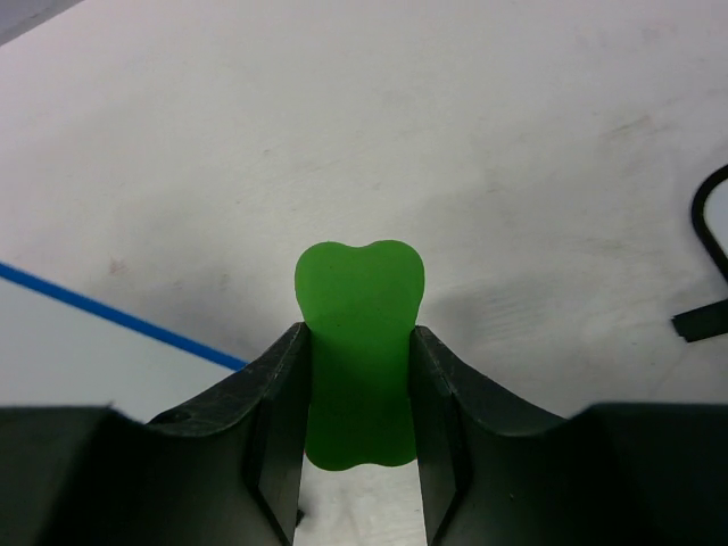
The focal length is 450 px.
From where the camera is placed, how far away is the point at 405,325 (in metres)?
0.14

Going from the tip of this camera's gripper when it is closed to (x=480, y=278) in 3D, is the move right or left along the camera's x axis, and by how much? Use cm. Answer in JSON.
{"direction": "right", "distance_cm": 6.7}

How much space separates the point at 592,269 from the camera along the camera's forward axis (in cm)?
22.5

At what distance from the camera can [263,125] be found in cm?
30.3

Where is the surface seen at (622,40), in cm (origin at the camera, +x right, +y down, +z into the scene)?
(14.2, -12.6, 24.1)

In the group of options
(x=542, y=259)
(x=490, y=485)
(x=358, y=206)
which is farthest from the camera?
(x=358, y=206)

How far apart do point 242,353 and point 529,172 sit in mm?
198

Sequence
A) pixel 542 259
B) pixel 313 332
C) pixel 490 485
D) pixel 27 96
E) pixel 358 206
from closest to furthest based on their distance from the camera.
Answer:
pixel 490 485 < pixel 313 332 < pixel 542 259 < pixel 358 206 < pixel 27 96

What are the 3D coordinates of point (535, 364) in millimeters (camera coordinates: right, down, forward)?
(88, 47, 225)

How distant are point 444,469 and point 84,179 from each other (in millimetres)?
368

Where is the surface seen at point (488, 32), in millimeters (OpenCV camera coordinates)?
(76, -143, 266)

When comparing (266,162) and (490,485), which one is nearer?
(490,485)

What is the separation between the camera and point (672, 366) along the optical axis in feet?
0.68

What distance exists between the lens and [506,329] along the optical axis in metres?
0.23

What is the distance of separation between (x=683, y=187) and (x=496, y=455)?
230 millimetres

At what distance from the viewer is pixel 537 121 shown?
0.25 metres

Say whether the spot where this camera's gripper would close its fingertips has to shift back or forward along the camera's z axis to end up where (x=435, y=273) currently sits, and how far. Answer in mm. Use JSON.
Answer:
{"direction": "forward", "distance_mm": 100}

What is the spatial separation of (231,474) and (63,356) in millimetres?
190

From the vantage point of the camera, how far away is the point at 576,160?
0.777ft

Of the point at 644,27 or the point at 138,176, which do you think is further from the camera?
the point at 138,176

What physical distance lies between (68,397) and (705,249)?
1.020 feet

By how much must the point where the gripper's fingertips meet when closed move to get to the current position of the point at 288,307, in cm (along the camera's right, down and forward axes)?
(-4.2, 0.3, 12.3)

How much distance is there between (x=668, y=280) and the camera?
213 mm

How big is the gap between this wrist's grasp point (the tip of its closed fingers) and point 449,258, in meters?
0.11

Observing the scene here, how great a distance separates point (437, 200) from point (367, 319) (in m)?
0.14

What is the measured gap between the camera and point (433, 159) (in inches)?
10.28

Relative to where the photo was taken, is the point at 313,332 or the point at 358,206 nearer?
the point at 313,332
